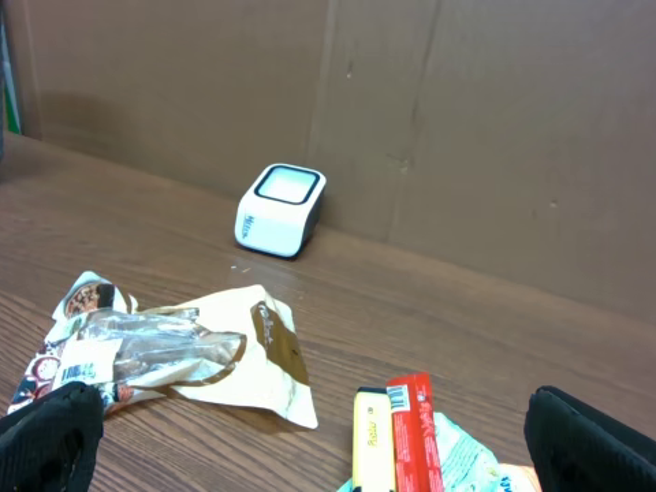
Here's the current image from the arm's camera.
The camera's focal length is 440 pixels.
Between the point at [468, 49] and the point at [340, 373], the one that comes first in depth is the point at [340, 373].
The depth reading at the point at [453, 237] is 62 cm.
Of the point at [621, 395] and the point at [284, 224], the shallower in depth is the point at [621, 395].
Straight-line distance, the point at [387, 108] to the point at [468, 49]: 12 cm.
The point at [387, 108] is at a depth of 60 cm.
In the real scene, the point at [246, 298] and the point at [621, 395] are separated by 36 cm, point to point.
